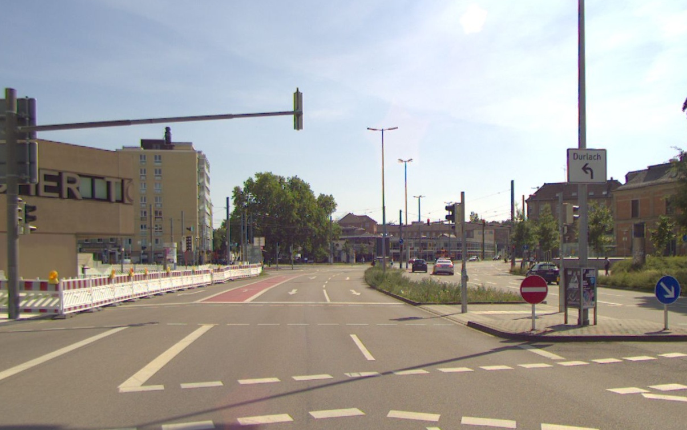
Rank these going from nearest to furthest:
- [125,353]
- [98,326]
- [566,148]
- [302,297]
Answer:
[125,353], [98,326], [566,148], [302,297]

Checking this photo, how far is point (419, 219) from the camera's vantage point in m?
69.8

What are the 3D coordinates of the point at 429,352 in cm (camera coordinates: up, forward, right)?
(-209, 878, 137)

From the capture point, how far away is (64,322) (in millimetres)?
12442

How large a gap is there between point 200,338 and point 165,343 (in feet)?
2.54

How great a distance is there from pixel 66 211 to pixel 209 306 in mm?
18560

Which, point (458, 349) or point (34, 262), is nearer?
point (458, 349)

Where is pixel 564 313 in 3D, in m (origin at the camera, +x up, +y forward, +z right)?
(-2.31, 13.57, 5.40)

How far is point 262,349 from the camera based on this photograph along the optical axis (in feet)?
28.5

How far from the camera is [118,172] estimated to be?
33121 mm

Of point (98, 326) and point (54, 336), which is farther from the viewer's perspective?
point (98, 326)

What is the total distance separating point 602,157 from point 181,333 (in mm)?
9876

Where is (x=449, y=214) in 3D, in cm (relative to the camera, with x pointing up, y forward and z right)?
(-1, 1683, 316)

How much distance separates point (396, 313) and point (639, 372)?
7812 mm

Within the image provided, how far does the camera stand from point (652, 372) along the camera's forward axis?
7352mm

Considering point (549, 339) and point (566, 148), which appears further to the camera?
point (566, 148)

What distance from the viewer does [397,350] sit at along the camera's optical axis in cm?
888

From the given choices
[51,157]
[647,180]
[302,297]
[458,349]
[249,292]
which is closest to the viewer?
[458,349]

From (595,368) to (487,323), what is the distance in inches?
168

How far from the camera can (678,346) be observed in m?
9.42

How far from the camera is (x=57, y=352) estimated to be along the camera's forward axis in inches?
334

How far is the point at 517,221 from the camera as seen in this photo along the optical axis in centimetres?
6147

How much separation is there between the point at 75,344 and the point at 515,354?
7166 mm
